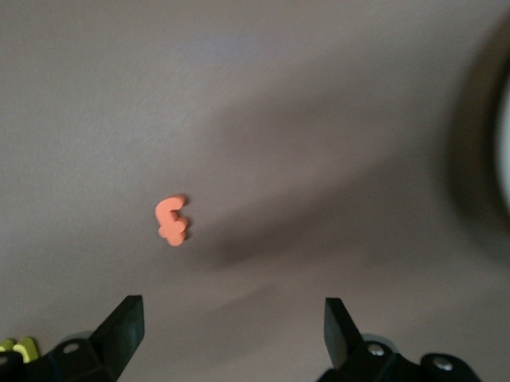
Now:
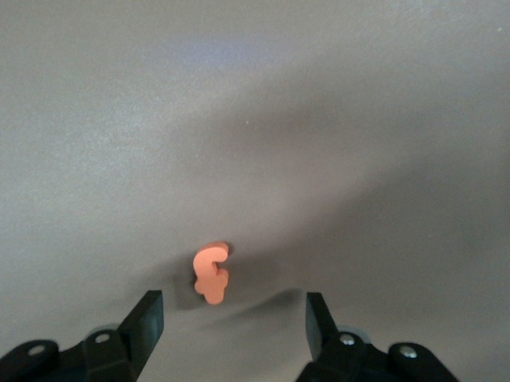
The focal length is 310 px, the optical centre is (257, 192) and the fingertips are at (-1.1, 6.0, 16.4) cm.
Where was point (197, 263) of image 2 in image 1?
[158, 211]
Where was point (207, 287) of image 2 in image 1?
[169, 232]
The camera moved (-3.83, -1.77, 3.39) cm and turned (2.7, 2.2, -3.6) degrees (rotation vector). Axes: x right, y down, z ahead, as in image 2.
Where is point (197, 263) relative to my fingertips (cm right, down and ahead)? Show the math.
Match in image 1: (158, 211)
Lens distortion: small
With the camera's turn undone = (158, 211) rotated by (-2.7, -2.2, 3.6) degrees = (143, 219)
Parallax in x = 143 - 197 = -54 px
Pixels from centre = 143 - 257 = -114 px
Depth = (focal length * move right - pixels from centre * move ahead) / parallax = (310 * (-3.83) - (-114) * 3.39) / (-54) = (-1187.3 - (-386.46)) / (-54) = -800.84 / (-54) = 14.8 cm
Right of the camera = (x - centre x) * depth / focal length = (197 - 257) * 14.8 / 310 = -2.9 cm
Down from the camera = (y - centre y) * depth / focal length = (263 - 192) * 14.8 / 310 = 3.4 cm
Offset = (right, down, depth) - fingertips = (-2.9, 3.4, 14.8) - (-1.1, 6.0, 16.4) = (-1.8, -2.6, -1.6) cm
Between the fingers? no
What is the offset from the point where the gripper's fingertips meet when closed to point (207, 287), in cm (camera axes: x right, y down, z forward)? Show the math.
Match in image 1: (169, 232)
Lens distortion: small
With the camera's turn undone = (169, 232) rotated by (-2.7, -2.2, 3.6) degrees = (152, 241)
Parallax in x = 152 - 207 = -55 px
Pixels from centre = 152 - 257 = -105 px
Depth = (focal length * move right - pixels from centre * move ahead) / parallax = (310 * (-3.83) - (-105) * 3.39) / (-55) = (-1187.3 - (-355.95)) / (-55) = -831.35 / (-55) = 15.1 cm
Right of the camera = (x - centre x) * depth / focal length = (207 - 257) * 15.1 / 310 = -2.4 cm
Down from the camera = (y - centre y) * depth / focal length = (287 - 192) * 15.1 / 310 = 4.6 cm
Offset = (right, down, depth) - fingertips = (-2.4, 4.6, 15.1) - (-1.1, 6.0, 16.4) = (-1.3, -1.4, -1.3) cm
Between the fingers? maybe
